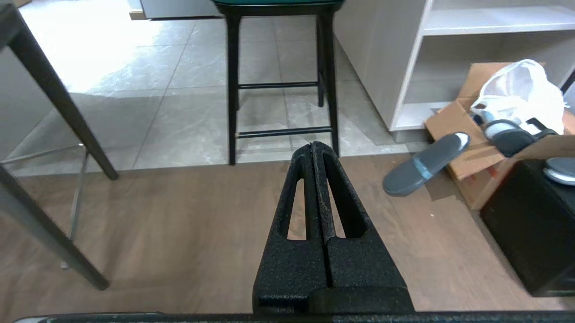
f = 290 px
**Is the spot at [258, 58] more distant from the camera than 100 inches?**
No.

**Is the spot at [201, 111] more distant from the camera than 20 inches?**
Yes.

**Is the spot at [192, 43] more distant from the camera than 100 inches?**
No.

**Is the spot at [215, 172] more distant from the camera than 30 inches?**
Yes.

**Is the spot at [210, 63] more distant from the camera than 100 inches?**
No.

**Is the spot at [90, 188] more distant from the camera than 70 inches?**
No.

